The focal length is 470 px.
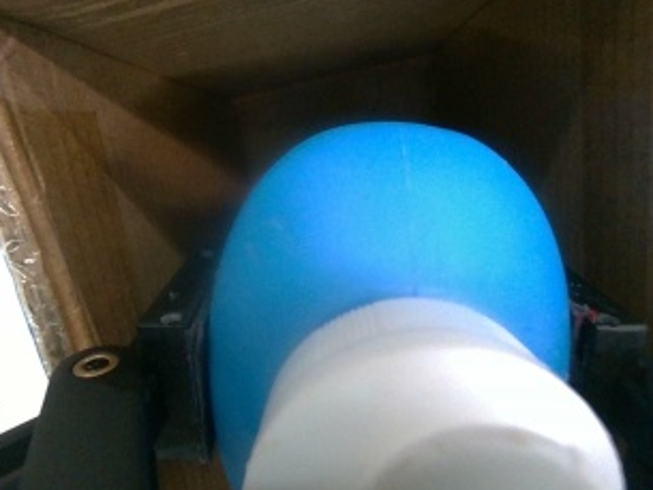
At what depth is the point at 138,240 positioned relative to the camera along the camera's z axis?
94 millimetres

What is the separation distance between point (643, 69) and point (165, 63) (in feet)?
0.330

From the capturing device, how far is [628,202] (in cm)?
7.9

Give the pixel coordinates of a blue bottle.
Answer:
[392, 234]

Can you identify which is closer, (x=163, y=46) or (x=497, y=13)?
(x=163, y=46)

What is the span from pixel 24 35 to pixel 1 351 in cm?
26.2

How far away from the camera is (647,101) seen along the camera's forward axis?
0.071m

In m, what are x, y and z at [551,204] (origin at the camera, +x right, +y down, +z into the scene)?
(0.052, -0.009, 0.107)

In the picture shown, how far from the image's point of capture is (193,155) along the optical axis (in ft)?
0.482

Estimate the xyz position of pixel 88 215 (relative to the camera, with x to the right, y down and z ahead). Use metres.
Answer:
(-0.042, -0.005, 0.082)

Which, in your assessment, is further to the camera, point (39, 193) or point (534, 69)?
point (534, 69)

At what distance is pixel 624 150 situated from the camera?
7.8cm

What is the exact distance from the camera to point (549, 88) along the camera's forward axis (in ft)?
0.333

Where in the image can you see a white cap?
[435,416]

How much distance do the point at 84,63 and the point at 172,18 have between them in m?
0.020

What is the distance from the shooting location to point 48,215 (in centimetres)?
7.0

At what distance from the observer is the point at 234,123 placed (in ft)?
0.701

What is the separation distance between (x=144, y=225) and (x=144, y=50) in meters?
0.038
